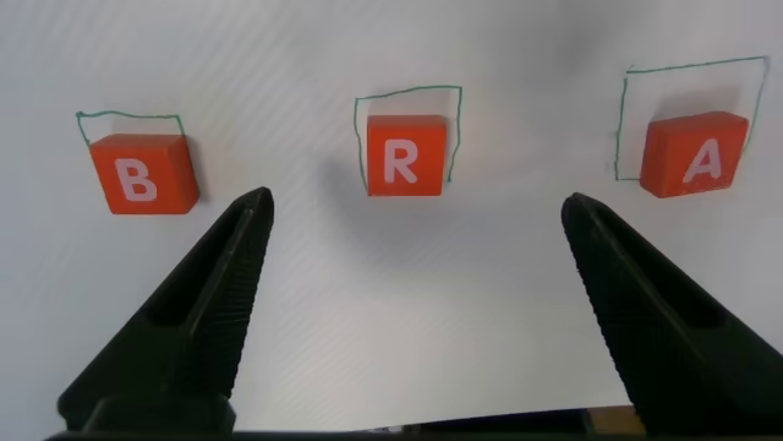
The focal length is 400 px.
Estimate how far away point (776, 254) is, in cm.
19.8
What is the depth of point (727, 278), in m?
0.20
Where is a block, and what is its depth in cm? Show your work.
Pixel: (694, 142)
Endpoints: (688, 117), (700, 191)
Apparent size = √((700 - 688)² + (191 - 117)²) = 75 px
True size ≈ 3.1 cm
Distance = focal length × true size / apparent size = 400 × 3.1 / 75 = 16.5 cm
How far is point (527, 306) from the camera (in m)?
0.21
